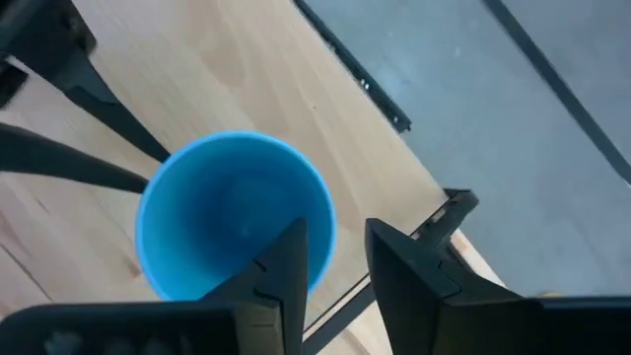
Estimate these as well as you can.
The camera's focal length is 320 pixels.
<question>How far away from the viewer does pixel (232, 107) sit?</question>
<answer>~0.23 meters</answer>
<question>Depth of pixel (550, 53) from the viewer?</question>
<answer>~1.32 meters</answer>
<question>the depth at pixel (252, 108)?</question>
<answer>~0.23 meters</answer>
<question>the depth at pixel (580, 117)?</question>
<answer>~1.32 meters</answer>
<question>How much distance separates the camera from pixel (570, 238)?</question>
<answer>~1.29 meters</answer>
